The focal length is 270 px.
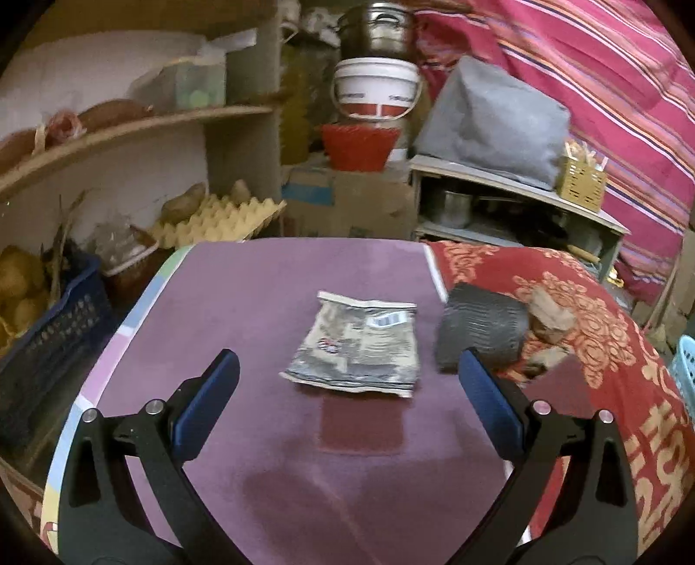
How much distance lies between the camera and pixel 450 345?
199 mm

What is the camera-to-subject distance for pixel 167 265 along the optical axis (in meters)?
0.326

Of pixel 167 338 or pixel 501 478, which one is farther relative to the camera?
pixel 167 338

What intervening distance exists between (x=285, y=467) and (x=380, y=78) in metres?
0.942

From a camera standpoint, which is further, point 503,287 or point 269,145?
point 269,145

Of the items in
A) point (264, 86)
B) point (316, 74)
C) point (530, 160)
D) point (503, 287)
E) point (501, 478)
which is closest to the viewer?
point (501, 478)

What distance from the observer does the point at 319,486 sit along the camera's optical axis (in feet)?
0.427

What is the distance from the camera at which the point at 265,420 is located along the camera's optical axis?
167 mm

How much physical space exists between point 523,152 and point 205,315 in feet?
2.838

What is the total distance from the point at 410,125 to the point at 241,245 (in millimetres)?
783

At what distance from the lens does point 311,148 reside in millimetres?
884

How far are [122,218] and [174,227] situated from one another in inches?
6.64

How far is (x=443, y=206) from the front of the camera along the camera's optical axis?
0.788m

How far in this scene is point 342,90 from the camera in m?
0.751

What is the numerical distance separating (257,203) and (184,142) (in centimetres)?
29.9

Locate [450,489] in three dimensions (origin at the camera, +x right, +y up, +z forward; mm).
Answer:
(66, -133, 125)

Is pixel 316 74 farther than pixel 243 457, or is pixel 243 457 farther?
pixel 316 74

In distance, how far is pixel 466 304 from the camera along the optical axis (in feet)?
0.682

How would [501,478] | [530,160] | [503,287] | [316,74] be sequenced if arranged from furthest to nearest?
1. [316,74]
2. [530,160]
3. [503,287]
4. [501,478]

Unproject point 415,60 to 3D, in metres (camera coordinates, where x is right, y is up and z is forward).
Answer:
(0.241, 0.781, 0.684)

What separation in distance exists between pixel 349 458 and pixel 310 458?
25mm

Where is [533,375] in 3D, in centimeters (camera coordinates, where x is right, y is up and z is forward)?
(16.1, -8.1, 18.2)

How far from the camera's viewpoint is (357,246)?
1.174 feet
